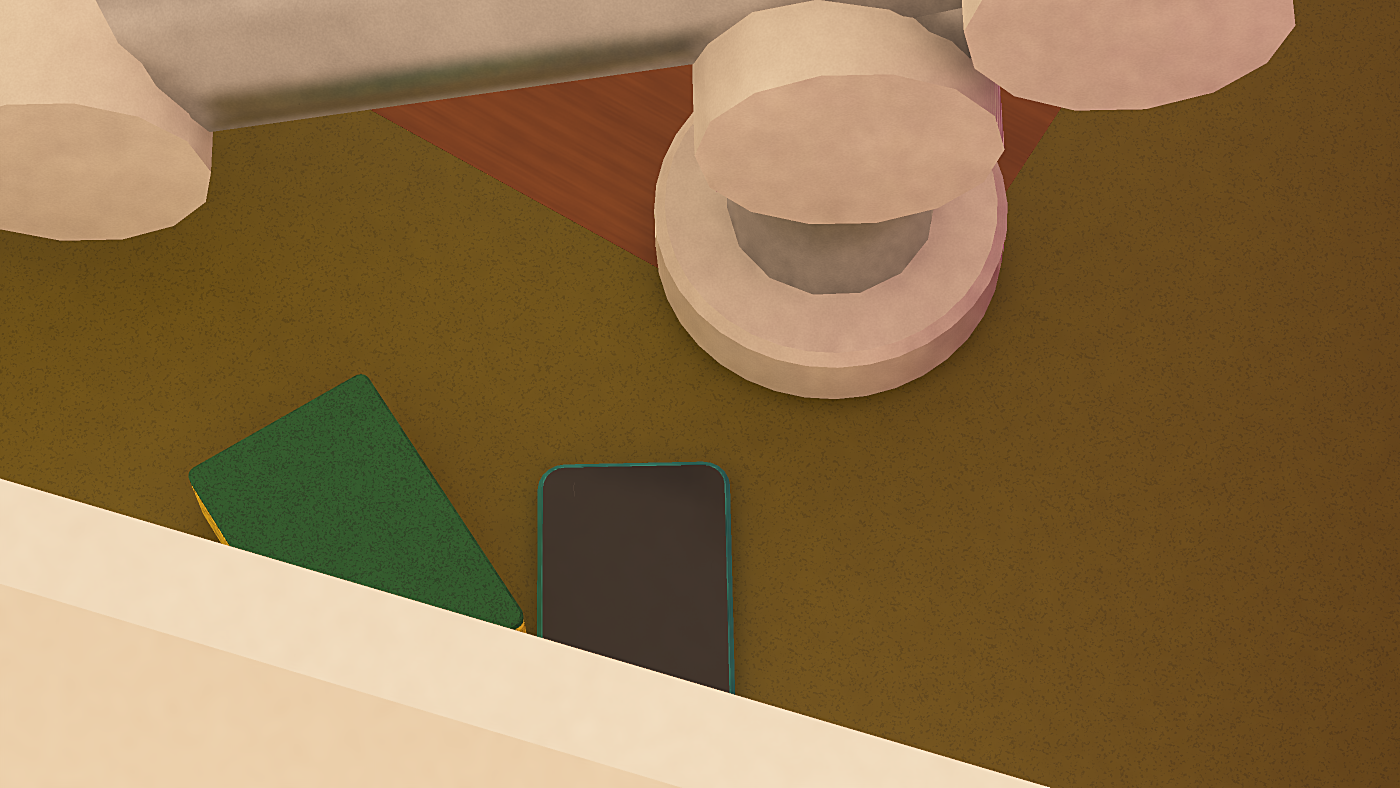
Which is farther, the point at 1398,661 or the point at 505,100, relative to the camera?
the point at 505,100

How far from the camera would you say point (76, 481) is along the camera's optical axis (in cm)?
113.8

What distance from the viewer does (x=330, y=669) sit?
0.58m

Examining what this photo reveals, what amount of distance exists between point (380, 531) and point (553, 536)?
0.07m

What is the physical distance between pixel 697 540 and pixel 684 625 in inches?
1.29

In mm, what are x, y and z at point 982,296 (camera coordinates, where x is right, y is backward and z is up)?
(103, -1135, 36)

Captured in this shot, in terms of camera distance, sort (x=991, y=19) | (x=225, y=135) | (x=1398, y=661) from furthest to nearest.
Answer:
1. (x=225, y=135)
2. (x=1398, y=661)
3. (x=991, y=19)

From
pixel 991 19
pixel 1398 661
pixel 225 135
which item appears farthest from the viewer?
pixel 225 135

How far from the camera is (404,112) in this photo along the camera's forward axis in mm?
1201

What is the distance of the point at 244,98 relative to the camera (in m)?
1.05

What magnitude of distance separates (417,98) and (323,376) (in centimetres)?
15.1

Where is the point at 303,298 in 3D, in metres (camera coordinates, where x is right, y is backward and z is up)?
(-0.149, -1.168, 0.036)

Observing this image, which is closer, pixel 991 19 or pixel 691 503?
pixel 991 19

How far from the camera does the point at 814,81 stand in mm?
958

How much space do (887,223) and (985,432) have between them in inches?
3.93

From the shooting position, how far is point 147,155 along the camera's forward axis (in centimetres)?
106.5

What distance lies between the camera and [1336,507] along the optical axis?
112.8cm

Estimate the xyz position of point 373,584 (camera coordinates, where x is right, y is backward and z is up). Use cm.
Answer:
(-11.4, -108.3, -6.6)

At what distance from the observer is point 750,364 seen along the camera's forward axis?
3.721 ft

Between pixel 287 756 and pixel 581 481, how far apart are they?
49.6 centimetres

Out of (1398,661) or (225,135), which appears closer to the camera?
(1398,661)

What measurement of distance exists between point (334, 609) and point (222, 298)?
0.60 meters

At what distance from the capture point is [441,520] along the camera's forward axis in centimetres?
109.3
